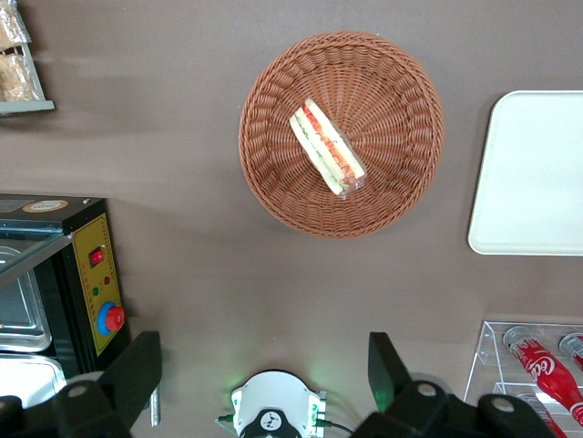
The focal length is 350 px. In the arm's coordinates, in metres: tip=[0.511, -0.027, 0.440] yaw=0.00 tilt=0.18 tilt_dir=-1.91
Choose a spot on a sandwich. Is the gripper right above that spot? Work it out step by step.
Sandwich: at (328, 148)
Spot straight below the gripper: (300, 167)
Error right in the picture ≈ 0.040 m
Error up in the picture ≈ 0.041 m
Picture right, in the arm's axes = (cos(yaw), sin(yaw)) = (cos(0.00), sin(0.00)) = (1.000, 0.000)
Picture up, in the arm's axes = (-sin(yaw), cos(yaw)) = (0.000, 1.000)
Move = error right × picture right + error up × picture up = 0.040 × (1.000, 0.000) + 0.041 × (0.000, 1.000) = (0.040, 0.041) m
Goal = tip + move = (0.511, -0.027) + (0.040, 0.041) = (0.551, 0.014) m
Length of the move = √(0.040² + 0.041²) = 0.057 m
Lined up (within 0.02 m)? 0.057 ≥ 0.02, so no
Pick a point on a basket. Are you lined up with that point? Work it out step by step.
Basket: at (341, 135)
Spot straight below the gripper: (300, 167)
Error right in the picture ≈ 0.058 m
Error up in the picture ≈ 0.056 m
Picture right, in the arm's axes = (cos(yaw), sin(yaw)) = (cos(0.00), sin(0.00)) = (1.000, 0.000)
Picture up, in the arm's axes = (-sin(yaw), cos(yaw)) = (0.000, 1.000)
Move = error right × picture right + error up × picture up = 0.058 × (1.000, 0.000) + 0.056 × (0.000, 1.000) = (0.058, 0.056) m
Goal = tip + move = (0.511, -0.027) + (0.058, 0.056) = (0.569, 0.029) m
Length of the move = √(0.058² + 0.056²) = 0.081 m
Lined up (within 0.02 m)? 0.081 ≥ 0.02, so no
